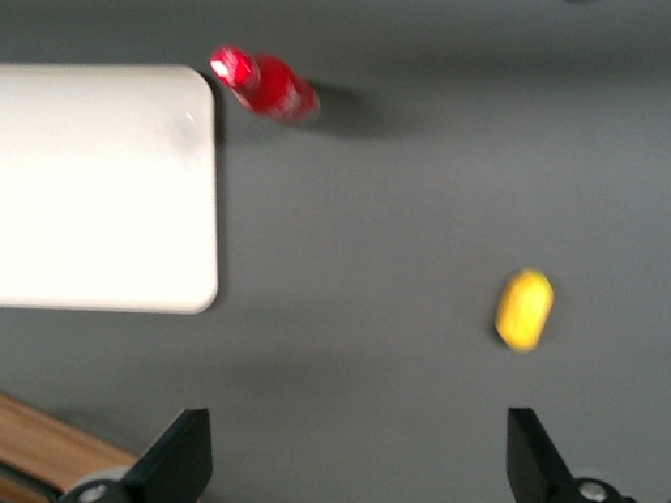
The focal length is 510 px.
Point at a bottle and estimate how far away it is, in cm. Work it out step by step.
Pixel: (266, 86)
Endpoints: (254, 112), (273, 58)
Size in pixels = √((273 − 254)² + (112 − 58)²) = 57 px
Physical size ≈ 4.7 cm
Distance = focal length × physical size ÷ size in pixels = 510 × 4.7 ÷ 57 = 42.1 cm
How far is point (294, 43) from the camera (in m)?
0.526
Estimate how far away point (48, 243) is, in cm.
55.7
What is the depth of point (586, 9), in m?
0.512
